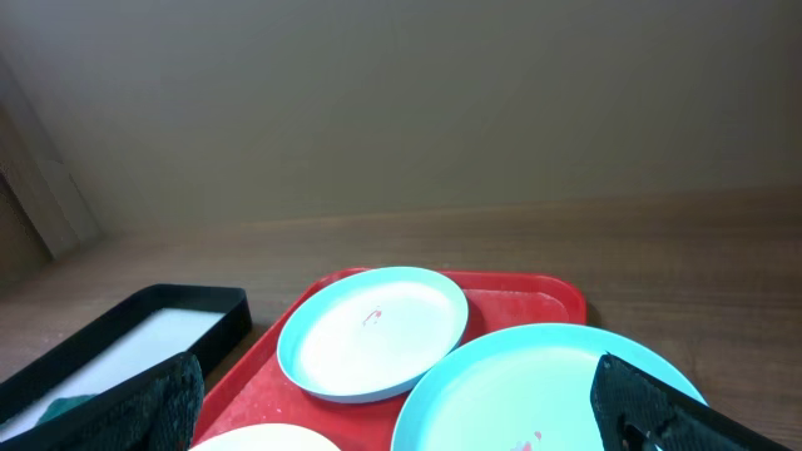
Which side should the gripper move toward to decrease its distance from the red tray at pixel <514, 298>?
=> right
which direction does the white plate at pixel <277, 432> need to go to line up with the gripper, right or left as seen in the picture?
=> right
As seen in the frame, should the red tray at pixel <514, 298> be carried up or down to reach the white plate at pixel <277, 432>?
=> down
